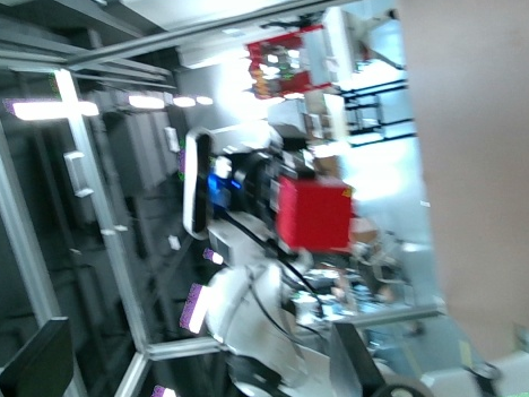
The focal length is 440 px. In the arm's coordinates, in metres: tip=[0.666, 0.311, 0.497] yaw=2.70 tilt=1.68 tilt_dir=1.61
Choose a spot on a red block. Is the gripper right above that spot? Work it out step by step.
Red block: pixel (315, 207)
Where the gripper would land: right of the image
Gap right in the image ≈ 0.078 m, after correcting for the viewing angle (in raw pixels, the point is left of the landing spot)
Gap up in the image ≈ -0.149 m
Image right, in the arm's axes = (cos(yaw), sin(yaw)) = (cos(2.70), sin(2.70)) = (-0.904, 0.427)
Image up, in the arm's axes = (-sin(yaw), cos(yaw)) = (-0.427, -0.904)
Move = gap right × image right + gap up × image up = 0.078 × (-0.904, 0.427) + (-0.149) × (-0.427, -0.904) = (-0.007, 0.168) m
New position = tip + move = (0.666, 0.311) + (-0.007, 0.168) = (0.659, 0.479) m
Length of the move = √((-0.007)² + 0.168²) = 0.168 m
Lined up (within 0.02 m)? 0.168 ≥ 0.02, so no
